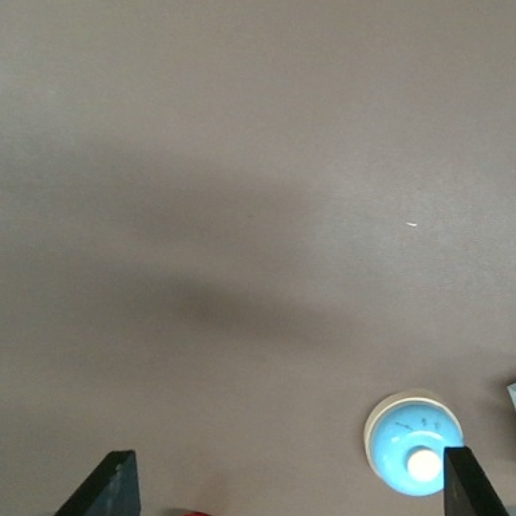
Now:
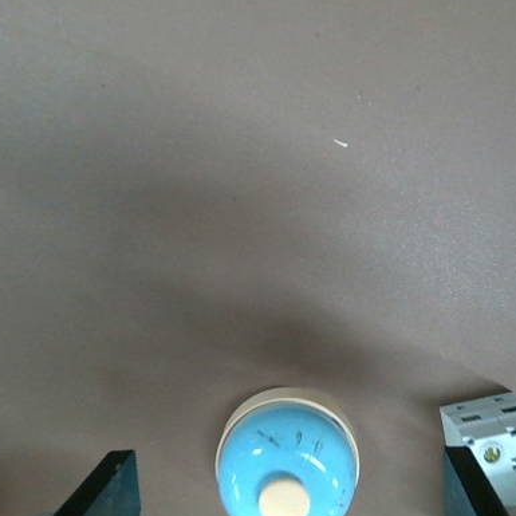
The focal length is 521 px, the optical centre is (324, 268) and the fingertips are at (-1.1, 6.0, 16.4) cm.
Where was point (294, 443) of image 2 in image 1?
[421, 426]
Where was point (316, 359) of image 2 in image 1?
[417, 369]
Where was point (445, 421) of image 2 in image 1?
[513, 395]
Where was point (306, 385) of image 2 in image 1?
[415, 387]
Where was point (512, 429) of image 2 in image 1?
out of view
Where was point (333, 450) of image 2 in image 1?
[446, 426]
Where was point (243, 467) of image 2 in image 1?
[391, 447]
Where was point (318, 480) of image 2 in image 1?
[442, 447]
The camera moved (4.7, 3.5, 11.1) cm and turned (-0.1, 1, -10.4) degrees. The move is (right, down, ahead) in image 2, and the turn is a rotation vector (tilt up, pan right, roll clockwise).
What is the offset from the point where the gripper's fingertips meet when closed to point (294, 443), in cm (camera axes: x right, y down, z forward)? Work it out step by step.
In image 1: (421, 426)
Lens distortion: small
Corrected for the turn = (421, 426) rotated by (0.1, -1, 10.4) degrees = (382, 439)
Shift in x = 382 - 294 = 88 px
Pixels from centre = 382 - 324 = 58 px
Depth = (focal length * move right - pixels from centre * move ahead) / shift = (521 * 4.7 - 58 * 11.1) / 88 = (2448.7 - 643.8) / 88 = 1804.9 / 88 = 20.5 cm
Right of the camera = (x - centre x) * depth / focal length = (294 - 324) * 20.5 / 521 = -1.2 cm
Down from the camera = (y - centre y) * depth / focal length = (443 - 268) * 20.5 / 521 = 6.9 cm
From the fingertips = (right, down, depth) - fingertips = (-1.2, 6.9, 20.5) - (-1.1, 6.0, 16.4) = (-0.1, 0.9, 4.1) cm
Between the fingers? no
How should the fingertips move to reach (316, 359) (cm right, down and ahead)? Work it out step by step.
In image 1: (417, 369)
Lens distortion: small
Corrected for the turn = (417, 369) rotated by (0.1, -1, 10.4) degrees = (388, 382)
Shift in x = 388 - 316 = 72 px
Pixels from centre = 388 - 324 = 64 px
Depth = (focal length * move right - pixels from centre * move ahead) / shift = (521 * 4.7 - 64 * 11.1) / 72 = (2448.7 - 710.4) / 72 = 1738.3 / 72 = 24.1 cm
Right of the camera = (x - centre x) * depth / focal length = (316 - 324) * 24.1 / 521 = -0.4 cm
Down from the camera = (y - centre y) * depth / focal length = (359 - 268) * 24.1 / 521 = 4.2 cm
From the fingertips = (right, down, depth) - fingertips = (-0.4, 4.2, 24.1) - (-1.1, 6.0, 16.4) = (0.7, -1.8, 7.7) cm
Between the fingers? no
